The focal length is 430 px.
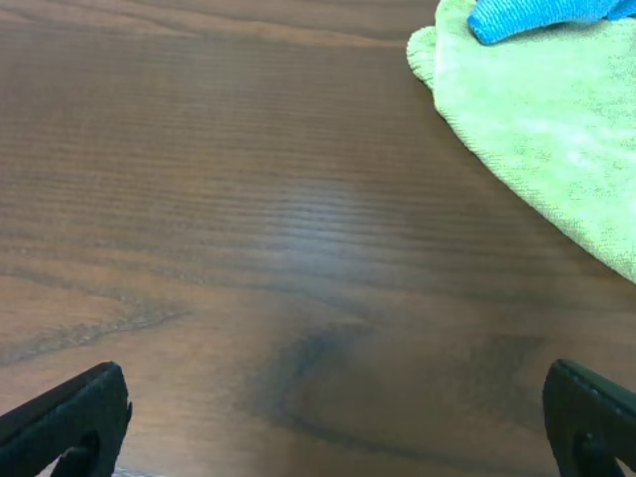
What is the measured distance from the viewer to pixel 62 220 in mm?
207

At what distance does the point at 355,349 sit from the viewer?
183mm

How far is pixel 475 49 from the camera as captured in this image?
0.242 meters

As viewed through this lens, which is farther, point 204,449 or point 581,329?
point 581,329

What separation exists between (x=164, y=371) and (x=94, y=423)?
9.3cm

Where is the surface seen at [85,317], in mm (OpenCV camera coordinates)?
(-99, 34, 185)

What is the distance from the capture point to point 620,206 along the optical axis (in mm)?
201

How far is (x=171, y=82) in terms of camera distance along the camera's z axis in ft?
0.826

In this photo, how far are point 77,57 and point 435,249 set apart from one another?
0.775 feet

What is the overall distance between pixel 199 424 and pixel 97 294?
73 millimetres

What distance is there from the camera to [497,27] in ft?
0.779

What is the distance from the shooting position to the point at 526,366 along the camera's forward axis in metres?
0.182

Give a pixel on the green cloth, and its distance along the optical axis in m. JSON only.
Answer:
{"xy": [584, 146], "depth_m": 0.219}

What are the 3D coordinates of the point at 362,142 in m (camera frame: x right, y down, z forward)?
(0.025, -0.053, 0.236)

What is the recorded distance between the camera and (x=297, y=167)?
0.743ft

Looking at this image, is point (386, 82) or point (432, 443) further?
point (386, 82)

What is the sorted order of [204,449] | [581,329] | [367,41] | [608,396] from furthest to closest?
[367,41]
[581,329]
[204,449]
[608,396]

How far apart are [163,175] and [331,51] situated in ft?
0.434
